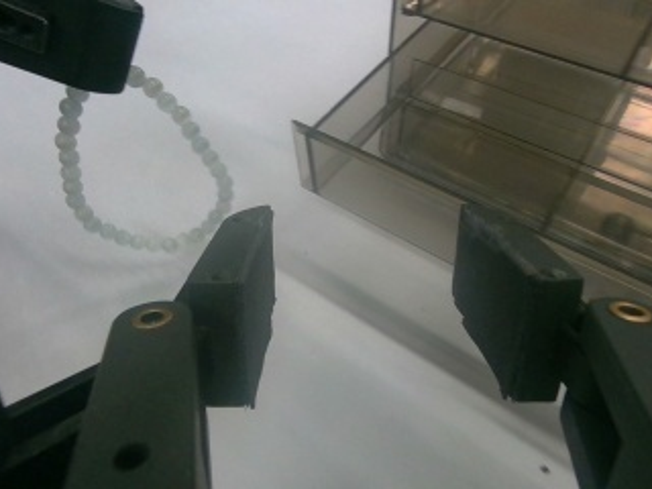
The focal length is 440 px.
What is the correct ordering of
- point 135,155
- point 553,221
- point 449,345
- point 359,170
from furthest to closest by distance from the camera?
point 135,155 → point 553,221 → point 449,345 → point 359,170

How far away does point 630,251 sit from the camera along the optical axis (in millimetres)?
175

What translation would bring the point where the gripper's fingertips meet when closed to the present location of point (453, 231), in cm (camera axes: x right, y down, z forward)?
(2.6, -1.0, 1.5)

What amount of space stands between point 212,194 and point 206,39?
0.151 meters

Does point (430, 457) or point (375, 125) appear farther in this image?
point (375, 125)

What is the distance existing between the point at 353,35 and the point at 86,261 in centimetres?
22.2

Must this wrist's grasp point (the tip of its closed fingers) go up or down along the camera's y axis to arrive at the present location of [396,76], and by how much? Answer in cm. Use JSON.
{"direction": "up", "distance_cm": 7.1}

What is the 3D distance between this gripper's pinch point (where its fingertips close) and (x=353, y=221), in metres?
0.085

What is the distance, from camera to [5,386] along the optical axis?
6.01 inches

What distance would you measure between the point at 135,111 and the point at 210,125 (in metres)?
0.048

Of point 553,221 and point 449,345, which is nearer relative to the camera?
point 449,345

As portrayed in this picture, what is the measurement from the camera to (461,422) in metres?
0.142

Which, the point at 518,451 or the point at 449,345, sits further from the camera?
the point at 449,345

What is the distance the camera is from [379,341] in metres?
0.160

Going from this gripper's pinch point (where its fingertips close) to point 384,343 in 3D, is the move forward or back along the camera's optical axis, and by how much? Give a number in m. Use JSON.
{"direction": "forward", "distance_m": 0.047}

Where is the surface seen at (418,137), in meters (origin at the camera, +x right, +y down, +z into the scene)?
(0.047, -0.054, 0.222)

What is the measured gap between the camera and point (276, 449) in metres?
0.138

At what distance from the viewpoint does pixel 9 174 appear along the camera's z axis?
0.723 ft

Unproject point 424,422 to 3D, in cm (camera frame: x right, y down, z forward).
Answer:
(3.2, 5.7, 14.2)

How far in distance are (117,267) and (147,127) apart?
0.094 m

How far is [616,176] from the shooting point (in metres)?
0.201

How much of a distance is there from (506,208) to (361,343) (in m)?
0.090

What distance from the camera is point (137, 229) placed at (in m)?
0.196

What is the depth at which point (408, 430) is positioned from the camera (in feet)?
0.461

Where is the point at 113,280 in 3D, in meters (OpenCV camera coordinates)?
(-0.086, 0.014, 0.179)

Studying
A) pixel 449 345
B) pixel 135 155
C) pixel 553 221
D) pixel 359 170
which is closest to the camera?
pixel 359 170

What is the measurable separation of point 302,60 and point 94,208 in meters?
0.156
